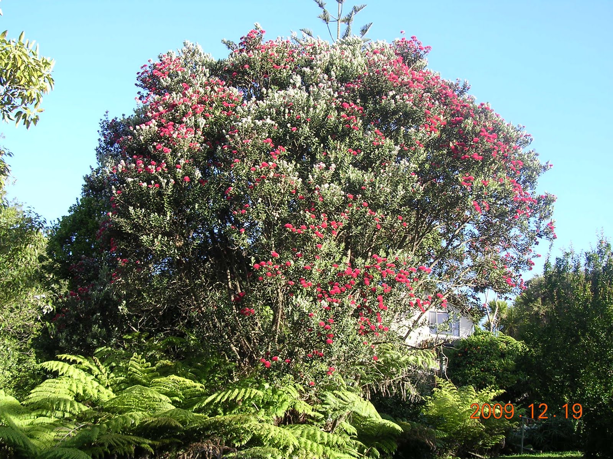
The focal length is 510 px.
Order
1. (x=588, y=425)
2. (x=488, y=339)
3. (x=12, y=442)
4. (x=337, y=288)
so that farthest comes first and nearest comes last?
(x=488, y=339), (x=588, y=425), (x=337, y=288), (x=12, y=442)

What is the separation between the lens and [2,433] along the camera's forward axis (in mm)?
5816

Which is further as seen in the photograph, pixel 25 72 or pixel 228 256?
pixel 228 256

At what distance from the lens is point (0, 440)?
6.44 meters

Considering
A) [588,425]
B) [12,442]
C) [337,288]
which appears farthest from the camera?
[588,425]

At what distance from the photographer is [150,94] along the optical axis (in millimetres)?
10266

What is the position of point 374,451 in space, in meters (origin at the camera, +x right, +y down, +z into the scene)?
(1.18, 3.86, 8.81)

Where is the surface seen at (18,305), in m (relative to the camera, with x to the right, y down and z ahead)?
(-5.89, 1.55, 10.37)

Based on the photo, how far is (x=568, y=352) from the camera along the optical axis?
9578 millimetres

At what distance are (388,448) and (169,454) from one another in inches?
158

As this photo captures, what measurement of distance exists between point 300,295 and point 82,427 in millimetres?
3622

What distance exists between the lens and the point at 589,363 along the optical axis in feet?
30.3

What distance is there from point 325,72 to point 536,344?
714 cm

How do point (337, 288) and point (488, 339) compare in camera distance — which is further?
point (488, 339)

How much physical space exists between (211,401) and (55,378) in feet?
8.48

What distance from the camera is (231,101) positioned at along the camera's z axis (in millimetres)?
9750

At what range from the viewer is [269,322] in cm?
870

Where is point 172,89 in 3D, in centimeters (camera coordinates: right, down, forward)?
(-268, -280, 1012)

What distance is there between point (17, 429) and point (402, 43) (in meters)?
10.5

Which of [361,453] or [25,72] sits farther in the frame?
[361,453]

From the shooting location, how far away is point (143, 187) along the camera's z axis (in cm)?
845

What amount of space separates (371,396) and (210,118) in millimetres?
7469

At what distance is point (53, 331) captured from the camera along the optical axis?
9.69 meters
